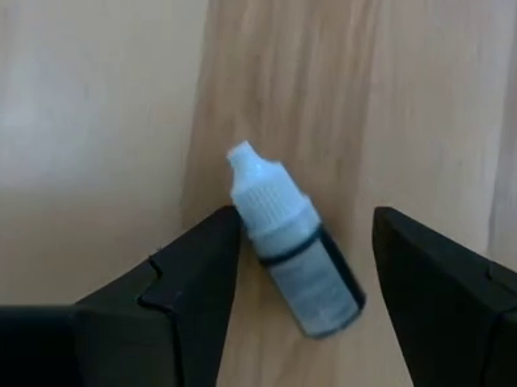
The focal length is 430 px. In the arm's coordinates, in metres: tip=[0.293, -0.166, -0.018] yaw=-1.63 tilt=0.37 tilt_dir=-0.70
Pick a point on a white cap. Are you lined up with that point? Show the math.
White cap: pixel (270, 202)
Spot straight below the gripper: (308, 229)
Error right in the image ≈ -0.016 m
Error up in the image ≈ 0.011 m
Image right, in the arm's axes = (cos(yaw), sin(yaw)) = (cos(-1.63), sin(-1.63)) = (-0.059, -0.998)
Image up, in the arm's axes = (-sin(yaw), cos(yaw)) = (0.998, -0.059)
Move = error right × image right + error up × image up = -0.016 × (-0.059, -0.998) + 0.011 × (0.998, -0.059) = (0.012, 0.015) m
New position = tip + move = (0.293, -0.166) + (0.012, 0.015) = (0.305, -0.151) m
Distance to move = √(0.012² + 0.015²) = 0.019 m
Lined up (within 0.02 m)? 0.019 < 0.02, so yes
